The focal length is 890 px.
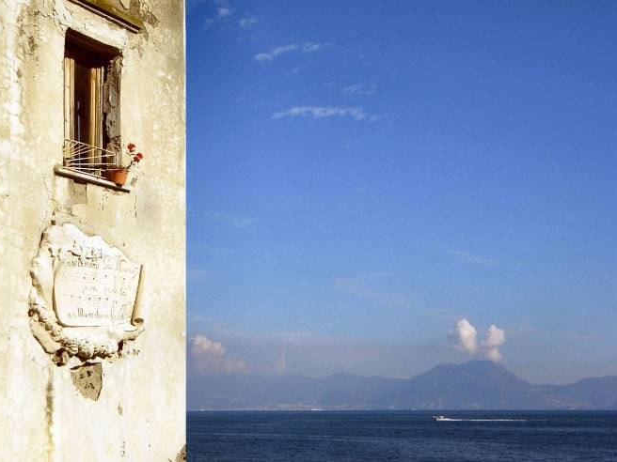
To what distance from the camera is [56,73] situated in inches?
306

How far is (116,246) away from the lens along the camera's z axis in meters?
8.17

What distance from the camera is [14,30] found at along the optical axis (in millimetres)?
7383

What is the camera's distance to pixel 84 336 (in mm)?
7677

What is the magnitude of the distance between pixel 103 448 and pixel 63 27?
3.78 meters

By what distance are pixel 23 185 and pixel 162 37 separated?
2.55 m

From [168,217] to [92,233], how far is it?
1.13 metres

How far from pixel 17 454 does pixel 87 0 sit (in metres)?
4.06

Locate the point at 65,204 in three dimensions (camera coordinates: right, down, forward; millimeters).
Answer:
(-2115, -233, 7704)

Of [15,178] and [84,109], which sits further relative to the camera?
[84,109]

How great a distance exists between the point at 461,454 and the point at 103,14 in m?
73.4

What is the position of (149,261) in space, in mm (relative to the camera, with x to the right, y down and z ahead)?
(-1545, 296, 8589)

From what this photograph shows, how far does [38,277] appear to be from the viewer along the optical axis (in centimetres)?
731

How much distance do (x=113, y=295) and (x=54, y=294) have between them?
724 millimetres

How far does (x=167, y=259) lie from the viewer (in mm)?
8847

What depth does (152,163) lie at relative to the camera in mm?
8815

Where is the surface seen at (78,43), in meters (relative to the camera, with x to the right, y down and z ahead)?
(-2.16, -1.76, 8.33)

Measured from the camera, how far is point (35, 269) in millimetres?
7309

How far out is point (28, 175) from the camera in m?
7.36
